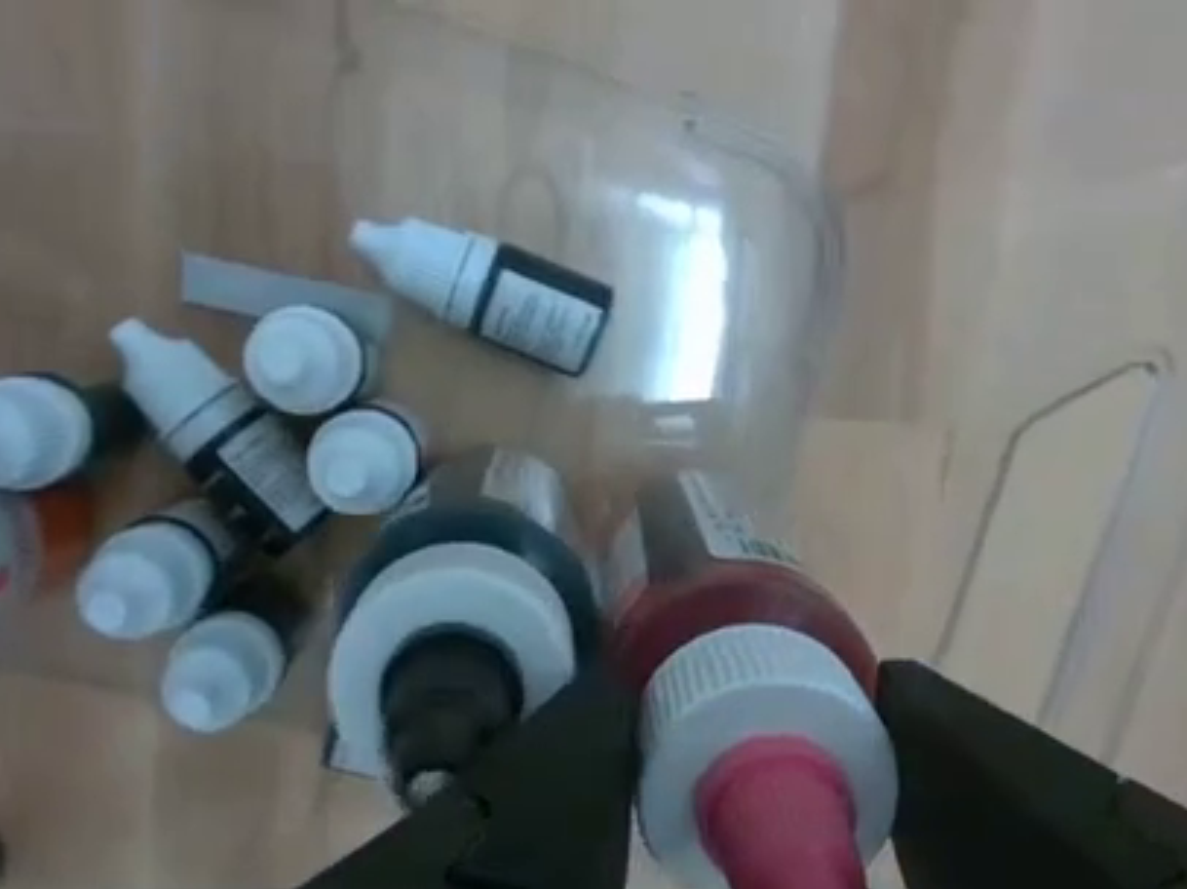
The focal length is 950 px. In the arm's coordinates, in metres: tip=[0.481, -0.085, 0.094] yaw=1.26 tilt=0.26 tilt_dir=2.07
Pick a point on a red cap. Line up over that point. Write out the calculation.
Red cap: pixel (773, 805)
Where the gripper would land: (754, 691)
Error right in the picture ≈ -0.005 m, after correcting for the viewing angle (in raw pixels, the point is right of the landing spot)
Error up in the picture ≈ -0.002 m
Picture right, in the arm's axes = (cos(yaw), sin(yaw)) = (cos(1.26), sin(1.26)) = (0.306, 0.952)
Picture up, in the arm's axes = (-sin(yaw), cos(yaw)) = (-0.952, 0.306)
Move = error right × picture right + error up × picture up = -0.005 × (0.306, 0.952) + (-0.002) × (-0.952, 0.306) = (0.000, -0.005) m
Target = tip + move = (0.481, -0.085) + (0.000, -0.005) = (0.481, -0.090) m
Length of the move = √(0.000² + (-0.005)²) = 0.005 m
Lined up before moving (within 0.02 m)? 0.005 < 0.02, so yes
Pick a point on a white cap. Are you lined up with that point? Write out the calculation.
White cap: pixel (13, 434)
Where the gripper would land: (754, 691)
Error right in the picture ≈ -0.100 m
Error up in the picture ≈ 0.027 m
Picture right, in the arm's axes = (cos(yaw), sin(yaw)) = (cos(1.26), sin(1.26)) = (0.306, 0.952)
Picture up, in the arm's axes = (-sin(yaw), cos(yaw)) = (-0.952, 0.306)
Move = error right × picture right + error up × picture up = -0.100 × (0.306, 0.952) + 0.027 × (-0.952, 0.306) = (-0.056, -0.087) m
Target = tip + move = (0.481, -0.085) + (-0.056, -0.087) = (0.425, -0.172) m
Length of the move = √((-0.056)² + (-0.087)²) = 0.103 m
Lined up (within 0.02 m)? 0.103 ≥ 0.02, so no
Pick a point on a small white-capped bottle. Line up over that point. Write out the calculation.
Small white-capped bottle: pixel (305, 352)
Where the gripper would land: (754, 691)
Error right in the picture ≈ -0.058 m
Error up in the picture ≈ 0.039 m
Picture right, in the arm's axes = (cos(yaw), sin(yaw)) = (cos(1.26), sin(1.26)) = (0.306, 0.952)
Picture up, in the arm's axes = (-sin(yaw), cos(yaw)) = (-0.952, 0.306)
Move = error right × picture right + error up × picture up = -0.058 × (0.306, 0.952) + 0.039 × (-0.952, 0.306) = (-0.055, -0.043) m
Target = tip + move = (0.481, -0.085) + (-0.055, -0.043) = (0.426, -0.128) m
Length of the move = √((-0.055)² + (-0.043)²) = 0.070 m
Lined up before moving (within 0.02 m)? 0.070 ≥ 0.02, so no
